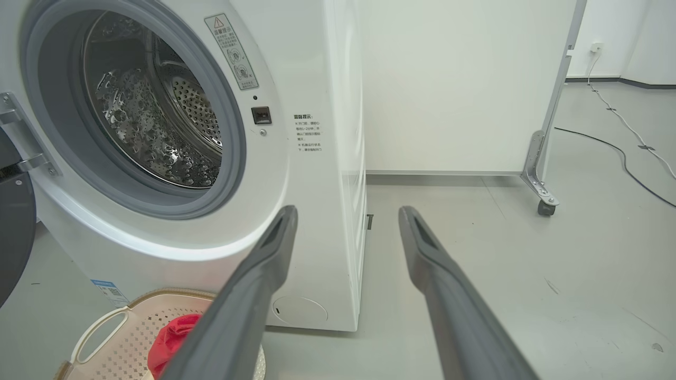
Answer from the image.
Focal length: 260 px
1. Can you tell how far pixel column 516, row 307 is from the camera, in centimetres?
55.1 cm
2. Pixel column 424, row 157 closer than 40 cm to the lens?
no
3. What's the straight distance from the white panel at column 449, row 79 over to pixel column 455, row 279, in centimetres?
82.0 cm
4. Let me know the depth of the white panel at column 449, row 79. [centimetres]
73.9 cm
